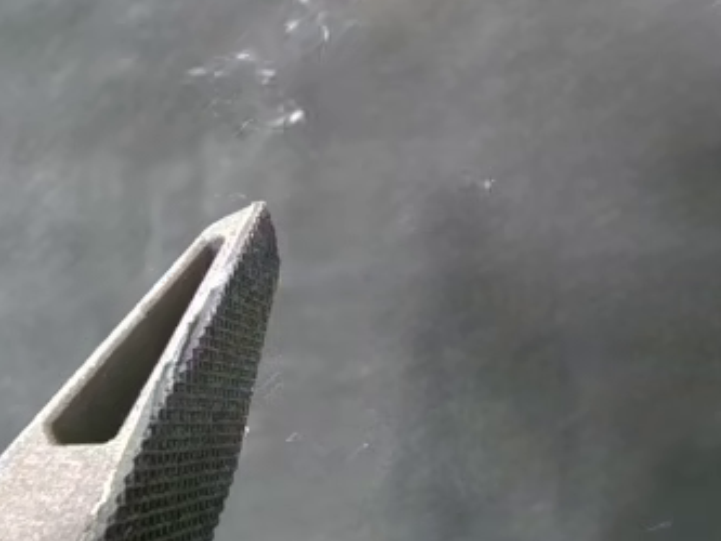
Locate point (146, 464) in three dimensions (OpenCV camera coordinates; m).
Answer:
(-0.023, 0.021, 0.081)

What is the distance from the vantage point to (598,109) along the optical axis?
210 millimetres

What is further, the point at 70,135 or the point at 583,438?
the point at 70,135

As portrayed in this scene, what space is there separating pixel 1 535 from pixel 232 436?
3.7cm

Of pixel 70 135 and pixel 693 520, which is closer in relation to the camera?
pixel 693 520

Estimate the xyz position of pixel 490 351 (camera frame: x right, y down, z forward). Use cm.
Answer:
(3.7, 2.3, 19.6)

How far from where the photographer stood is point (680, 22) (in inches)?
8.36

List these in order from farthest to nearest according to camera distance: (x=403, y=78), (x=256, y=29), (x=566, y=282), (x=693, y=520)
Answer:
(x=256, y=29), (x=403, y=78), (x=566, y=282), (x=693, y=520)

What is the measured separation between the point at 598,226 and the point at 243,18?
0.148 metres

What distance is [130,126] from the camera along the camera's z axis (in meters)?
0.253

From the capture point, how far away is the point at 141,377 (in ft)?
0.306

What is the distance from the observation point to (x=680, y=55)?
209 mm

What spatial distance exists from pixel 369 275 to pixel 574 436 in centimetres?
7.5

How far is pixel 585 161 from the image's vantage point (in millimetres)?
206

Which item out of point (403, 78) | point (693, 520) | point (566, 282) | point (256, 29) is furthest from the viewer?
point (256, 29)

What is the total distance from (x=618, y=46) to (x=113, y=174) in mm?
173

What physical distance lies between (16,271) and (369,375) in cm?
12.3

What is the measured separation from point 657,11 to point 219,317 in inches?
7.38

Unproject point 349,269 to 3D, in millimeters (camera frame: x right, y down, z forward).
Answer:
(-2, 0, 215)

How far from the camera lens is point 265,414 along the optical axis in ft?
0.681

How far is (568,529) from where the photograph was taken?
0.578 feet

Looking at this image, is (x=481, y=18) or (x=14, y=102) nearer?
(x=481, y=18)

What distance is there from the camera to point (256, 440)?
0.206 meters
